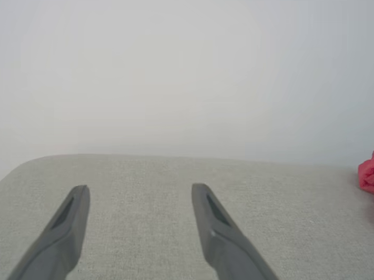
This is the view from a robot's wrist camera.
Along the camera's viewing axis, point (293,20) is 24 inches out.
Point (147,60) sits 24 inches from the camera.
The distance from the camera to point (248,253) is 3 inches.
Out of point (25,29) and point (251,222), the one further from the camera is point (25,29).
Point (173,71) appears at a camera distance of 24 inches.
